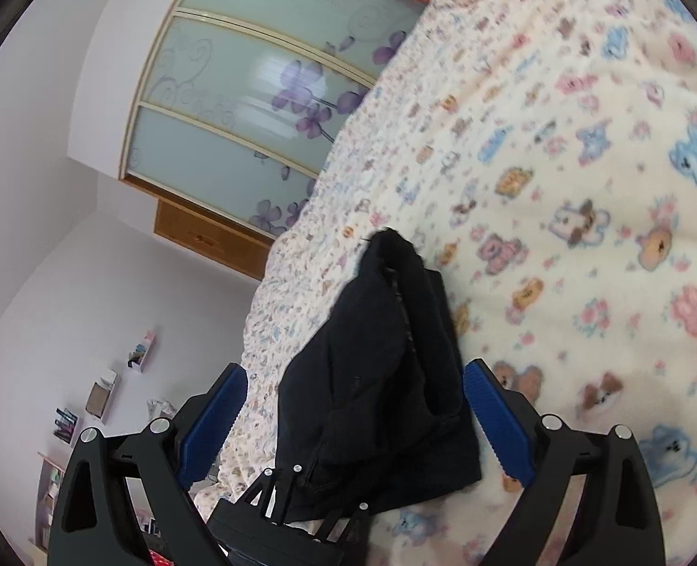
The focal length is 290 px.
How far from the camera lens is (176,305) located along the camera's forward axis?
2.795m

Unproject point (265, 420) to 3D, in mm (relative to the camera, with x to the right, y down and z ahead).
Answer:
(-207, 339, 636)

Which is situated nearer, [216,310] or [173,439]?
[173,439]

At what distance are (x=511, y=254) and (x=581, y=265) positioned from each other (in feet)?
0.208

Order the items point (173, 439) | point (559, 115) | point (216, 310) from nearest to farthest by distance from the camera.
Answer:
point (173, 439)
point (559, 115)
point (216, 310)

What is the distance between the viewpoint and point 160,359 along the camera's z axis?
2.300 metres

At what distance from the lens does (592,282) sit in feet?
0.372

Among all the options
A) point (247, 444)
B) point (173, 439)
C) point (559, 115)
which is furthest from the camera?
point (247, 444)

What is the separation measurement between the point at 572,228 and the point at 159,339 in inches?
123.03

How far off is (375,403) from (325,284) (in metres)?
0.406

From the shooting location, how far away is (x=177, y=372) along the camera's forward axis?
2.327m

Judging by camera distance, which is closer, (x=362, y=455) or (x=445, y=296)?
(x=362, y=455)

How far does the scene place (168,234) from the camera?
315.2 centimetres

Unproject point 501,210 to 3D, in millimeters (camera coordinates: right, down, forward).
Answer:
(124, -59, 206)

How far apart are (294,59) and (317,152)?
30.94 inches

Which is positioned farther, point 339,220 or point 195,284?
point 195,284

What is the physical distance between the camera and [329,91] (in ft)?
5.815

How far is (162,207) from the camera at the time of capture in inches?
112.74

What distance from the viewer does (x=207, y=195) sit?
2.308 metres

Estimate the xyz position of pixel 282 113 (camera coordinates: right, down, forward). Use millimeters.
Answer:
(-509, -1280, 1879)

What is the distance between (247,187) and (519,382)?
251.7 cm

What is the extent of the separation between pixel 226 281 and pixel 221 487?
3.144m

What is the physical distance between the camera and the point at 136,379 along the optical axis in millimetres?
2003
